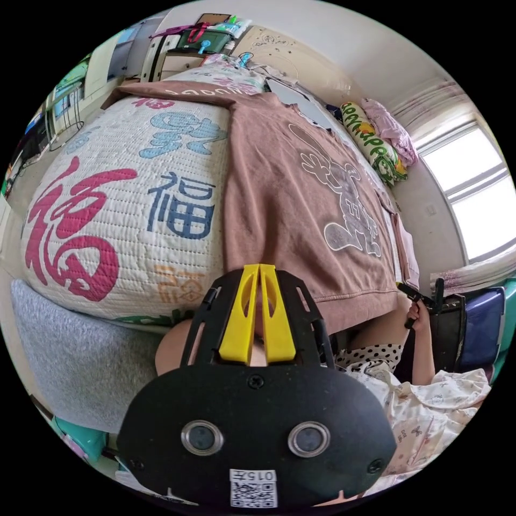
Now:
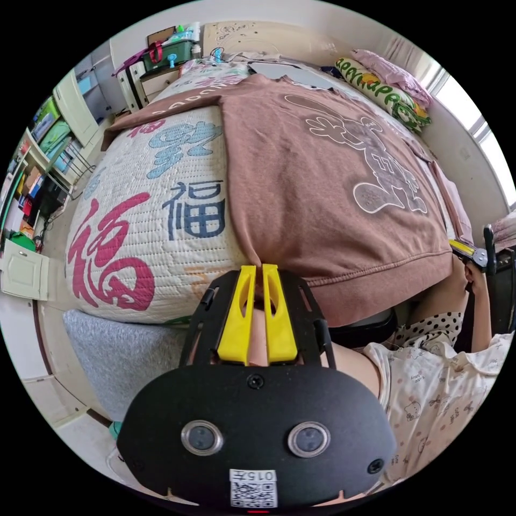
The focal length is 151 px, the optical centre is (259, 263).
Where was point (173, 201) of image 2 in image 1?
[161, 190]
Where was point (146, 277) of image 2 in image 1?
[110, 265]
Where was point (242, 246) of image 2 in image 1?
[225, 255]
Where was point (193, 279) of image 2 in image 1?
[161, 278]
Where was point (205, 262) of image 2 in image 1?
[179, 263]
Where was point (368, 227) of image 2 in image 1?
[335, 260]
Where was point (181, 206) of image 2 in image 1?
[169, 198]
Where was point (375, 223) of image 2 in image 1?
[337, 259]
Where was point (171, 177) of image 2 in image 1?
[164, 163]
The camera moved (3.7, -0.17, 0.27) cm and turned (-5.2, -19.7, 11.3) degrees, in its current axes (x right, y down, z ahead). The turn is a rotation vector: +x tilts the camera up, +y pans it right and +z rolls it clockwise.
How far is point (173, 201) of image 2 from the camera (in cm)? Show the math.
Match in image 1: (161, 190)
Lens distortion: too large to triangulate
Estimated depth ≈ 18.8 cm
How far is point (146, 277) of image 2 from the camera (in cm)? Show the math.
Match in image 1: (110, 265)
Lens distortion: too large to triangulate
Estimated depth ≈ 17.5 cm
